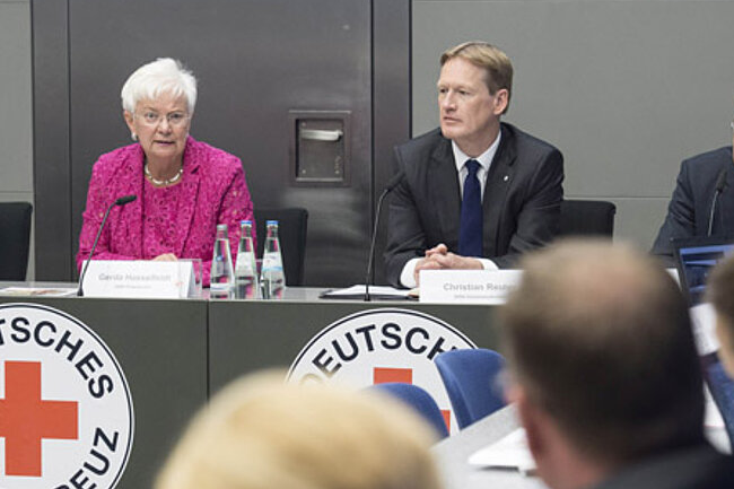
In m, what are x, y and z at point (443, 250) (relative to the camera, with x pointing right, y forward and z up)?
(0.23, 8.03, -0.02)

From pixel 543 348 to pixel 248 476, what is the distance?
87cm

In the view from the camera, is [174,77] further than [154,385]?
Yes

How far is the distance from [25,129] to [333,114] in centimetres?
138

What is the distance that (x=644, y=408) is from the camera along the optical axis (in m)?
2.41

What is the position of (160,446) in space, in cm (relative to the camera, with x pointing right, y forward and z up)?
(-57, 732, -55)

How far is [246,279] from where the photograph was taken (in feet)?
24.8

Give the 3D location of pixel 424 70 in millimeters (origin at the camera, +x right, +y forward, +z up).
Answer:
(247, 11600, 754)

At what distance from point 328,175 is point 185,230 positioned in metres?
2.78

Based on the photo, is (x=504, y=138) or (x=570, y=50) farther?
(x=570, y=50)

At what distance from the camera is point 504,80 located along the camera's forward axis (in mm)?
8913

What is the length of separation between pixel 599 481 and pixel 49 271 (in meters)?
9.67

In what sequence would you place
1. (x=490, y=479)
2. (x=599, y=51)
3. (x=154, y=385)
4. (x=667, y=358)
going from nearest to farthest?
(x=667, y=358), (x=490, y=479), (x=154, y=385), (x=599, y=51)

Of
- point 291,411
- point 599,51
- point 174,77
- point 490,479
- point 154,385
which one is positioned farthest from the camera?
point 599,51

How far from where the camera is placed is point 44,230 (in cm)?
1188

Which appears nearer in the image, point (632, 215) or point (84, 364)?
point (84, 364)

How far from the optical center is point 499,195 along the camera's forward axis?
8.84 meters

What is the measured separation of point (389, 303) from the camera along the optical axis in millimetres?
7301

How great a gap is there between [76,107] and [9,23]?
0.47 meters

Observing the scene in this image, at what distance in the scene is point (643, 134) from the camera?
11.6 m

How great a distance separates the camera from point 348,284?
11796mm

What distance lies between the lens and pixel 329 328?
7.29m

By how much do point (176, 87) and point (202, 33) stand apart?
2994 mm
